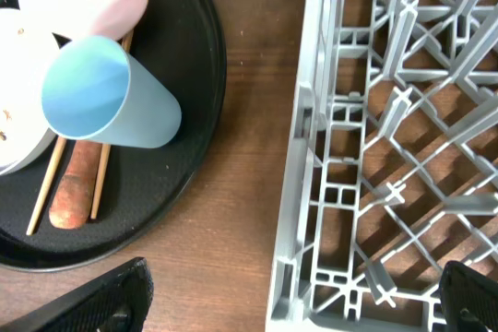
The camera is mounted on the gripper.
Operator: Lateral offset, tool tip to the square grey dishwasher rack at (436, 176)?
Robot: right: 0.12 m
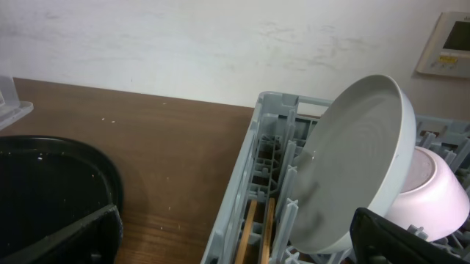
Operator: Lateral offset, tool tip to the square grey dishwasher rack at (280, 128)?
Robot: right: 0.09 m
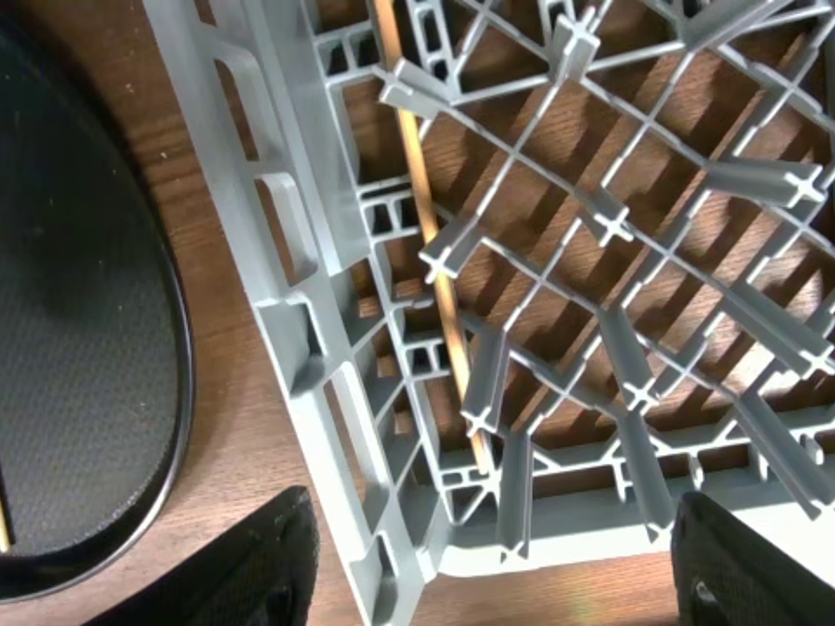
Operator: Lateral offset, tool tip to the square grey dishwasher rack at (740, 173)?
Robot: right: 0.09 m
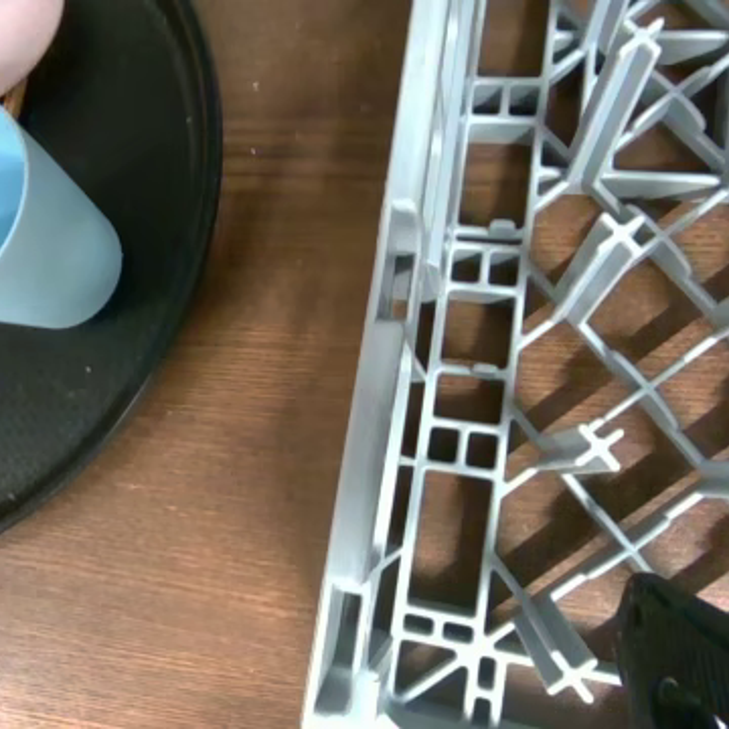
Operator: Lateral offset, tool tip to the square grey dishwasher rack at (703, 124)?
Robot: right: 0.14 m
